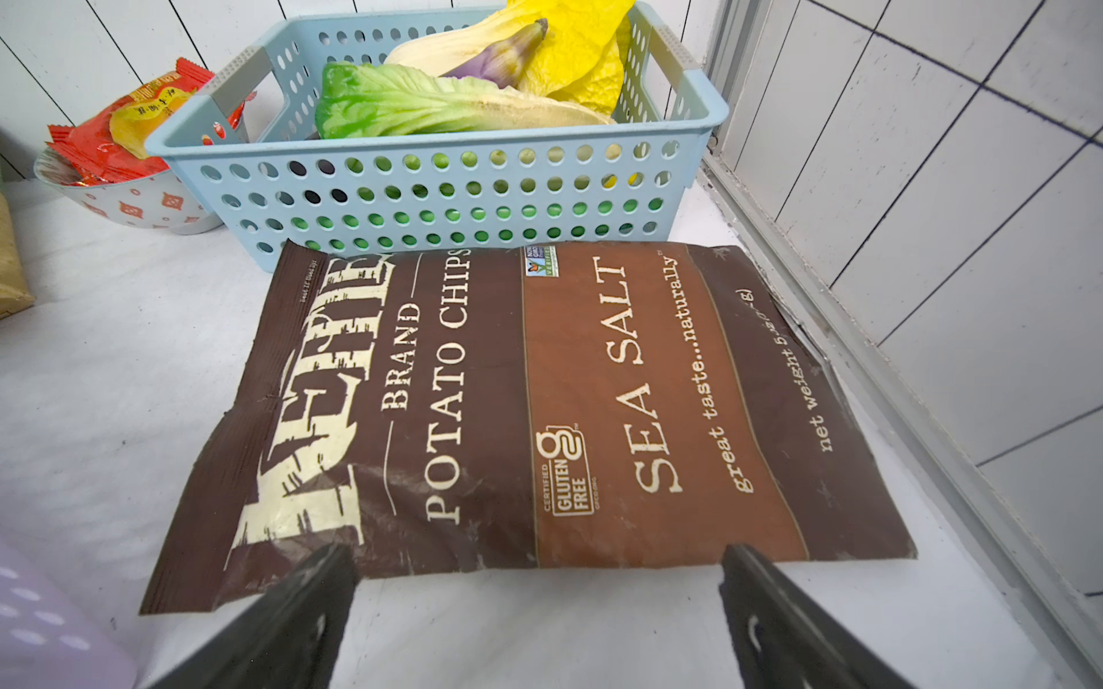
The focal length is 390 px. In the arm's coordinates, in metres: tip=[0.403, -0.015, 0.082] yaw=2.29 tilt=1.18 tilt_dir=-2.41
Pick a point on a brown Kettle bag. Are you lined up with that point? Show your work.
Brown Kettle bag: at (537, 406)
Going straight down, the gripper lands at: (540, 613)
Gap right in the image ≈ -0.001 m
Gap up in the image ≈ 0.064 m
Image right, in the arm's axes = (cos(yaw), sin(yaw)) = (cos(2.29), sin(2.29)) = (-0.659, 0.752)
Image up, in the arm's axes = (-sin(yaw), cos(yaw)) = (-0.752, -0.659)
Move = gap right × image right + gap up × image up = -0.001 × (-0.659, 0.752) + 0.064 × (-0.752, -0.659) = (-0.047, -0.043) m
Target = tip + move = (0.403, -0.015) + (-0.047, -0.043) = (0.356, -0.058) m
Length of the move = √((-0.047)² + (-0.043)²) = 0.064 m
Lined up (within 0.02 m)? 0.064 ≥ 0.02, so no
